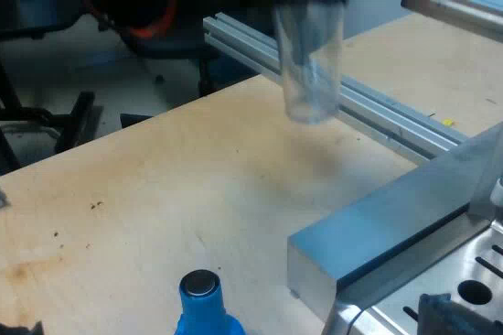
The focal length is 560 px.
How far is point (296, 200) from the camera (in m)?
0.49
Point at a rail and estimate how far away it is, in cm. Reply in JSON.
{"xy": [393, 106], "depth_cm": 53.3}
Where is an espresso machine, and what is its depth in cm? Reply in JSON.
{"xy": [393, 246], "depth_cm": 37.1}
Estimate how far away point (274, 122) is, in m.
0.59
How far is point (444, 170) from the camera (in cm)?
42.3
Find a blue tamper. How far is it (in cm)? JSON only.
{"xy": [207, 326], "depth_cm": 34.6}
